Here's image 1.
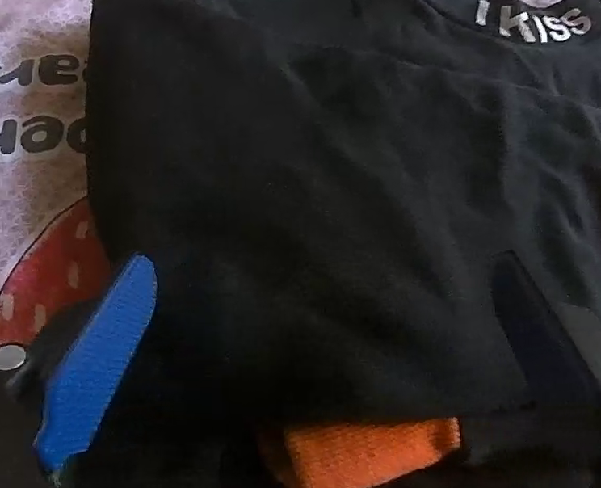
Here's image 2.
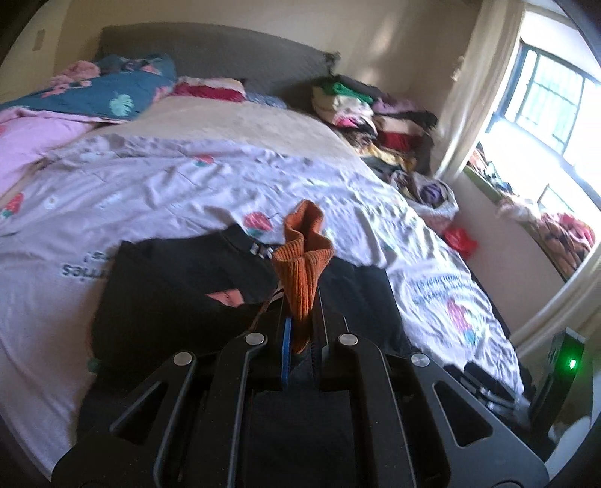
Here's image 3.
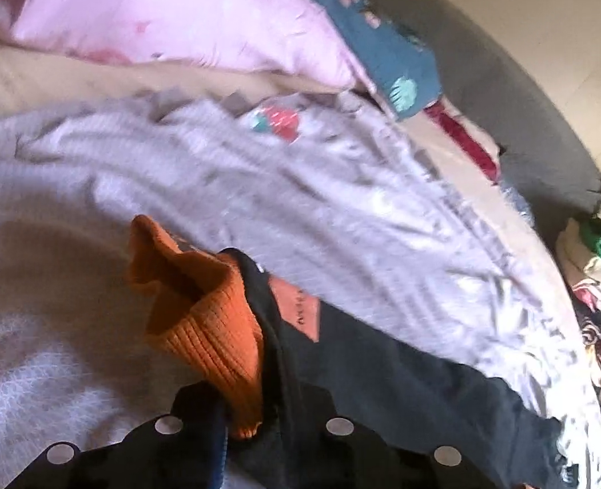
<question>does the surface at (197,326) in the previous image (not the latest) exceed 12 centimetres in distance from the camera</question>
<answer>Yep.</answer>
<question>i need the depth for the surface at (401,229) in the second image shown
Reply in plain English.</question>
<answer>Estimated at 59 centimetres.</answer>
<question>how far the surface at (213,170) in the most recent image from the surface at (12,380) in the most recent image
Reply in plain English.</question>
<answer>approx 20 centimetres</answer>
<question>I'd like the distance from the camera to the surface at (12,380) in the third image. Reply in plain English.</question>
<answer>I'd say 9 centimetres.</answer>
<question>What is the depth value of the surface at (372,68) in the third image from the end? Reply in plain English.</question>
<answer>18 centimetres.</answer>
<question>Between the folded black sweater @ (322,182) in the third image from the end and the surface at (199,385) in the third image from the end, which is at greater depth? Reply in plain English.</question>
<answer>Farther: the folded black sweater @ (322,182) in the third image from the end</answer>
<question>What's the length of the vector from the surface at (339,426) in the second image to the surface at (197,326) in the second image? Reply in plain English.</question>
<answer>18 centimetres</answer>
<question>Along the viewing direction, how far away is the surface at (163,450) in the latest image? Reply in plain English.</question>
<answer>Depth: 6 centimetres.</answer>
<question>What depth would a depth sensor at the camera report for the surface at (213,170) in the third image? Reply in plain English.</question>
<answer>Looks like 26 centimetres.</answer>
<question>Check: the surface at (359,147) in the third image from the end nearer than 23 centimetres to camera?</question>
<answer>Yep.</answer>
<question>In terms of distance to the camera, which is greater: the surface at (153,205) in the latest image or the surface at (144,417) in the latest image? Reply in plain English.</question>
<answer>That would be the surface at (153,205) in the latest image.</answer>
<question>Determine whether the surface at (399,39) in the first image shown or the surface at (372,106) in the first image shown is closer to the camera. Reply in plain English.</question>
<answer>The surface at (372,106) in the first image shown, it seems.</answer>
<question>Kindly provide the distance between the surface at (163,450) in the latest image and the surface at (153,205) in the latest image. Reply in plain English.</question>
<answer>roughly 16 centimetres</answer>
